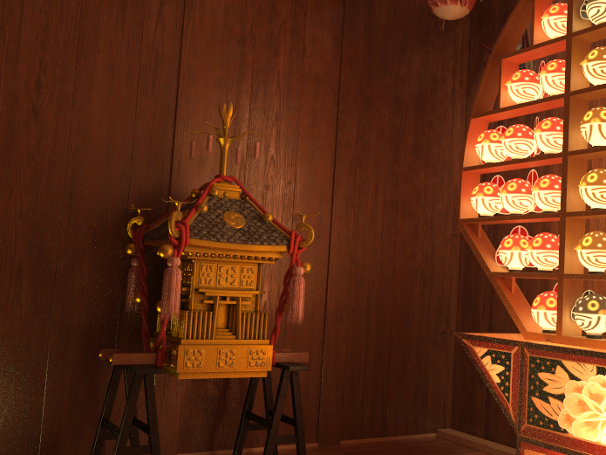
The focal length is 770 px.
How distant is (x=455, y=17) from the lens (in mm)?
3069

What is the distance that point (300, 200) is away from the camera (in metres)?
3.76

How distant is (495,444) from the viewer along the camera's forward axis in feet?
12.2

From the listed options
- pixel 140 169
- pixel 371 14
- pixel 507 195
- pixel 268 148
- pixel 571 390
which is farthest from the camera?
pixel 371 14

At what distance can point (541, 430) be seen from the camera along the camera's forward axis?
8.26 ft

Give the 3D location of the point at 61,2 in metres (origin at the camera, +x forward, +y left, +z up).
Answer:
(3.30, 0.98, 0.92)

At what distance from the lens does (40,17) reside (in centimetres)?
326

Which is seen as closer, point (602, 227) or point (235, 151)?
point (602, 227)

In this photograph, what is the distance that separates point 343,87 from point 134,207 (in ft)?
4.00

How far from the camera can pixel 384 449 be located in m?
3.72

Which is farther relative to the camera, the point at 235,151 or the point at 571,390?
the point at 235,151

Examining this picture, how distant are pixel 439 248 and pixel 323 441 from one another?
1.18m

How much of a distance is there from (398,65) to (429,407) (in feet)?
5.97

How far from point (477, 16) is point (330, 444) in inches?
95.7

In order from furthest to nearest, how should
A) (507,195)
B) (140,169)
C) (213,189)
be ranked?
1. (140,169)
2. (213,189)
3. (507,195)

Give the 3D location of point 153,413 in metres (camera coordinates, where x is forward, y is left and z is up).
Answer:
(2.95, 0.54, -0.68)

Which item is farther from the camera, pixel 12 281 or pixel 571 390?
pixel 12 281

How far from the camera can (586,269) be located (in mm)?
3351

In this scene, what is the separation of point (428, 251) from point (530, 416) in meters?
1.61

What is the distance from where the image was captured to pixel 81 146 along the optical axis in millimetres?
3320

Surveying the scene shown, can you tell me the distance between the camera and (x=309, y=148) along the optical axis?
12.4 feet

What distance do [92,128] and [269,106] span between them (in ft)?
2.67

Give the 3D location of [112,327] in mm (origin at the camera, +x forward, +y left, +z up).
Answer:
(3355, 785, -416)
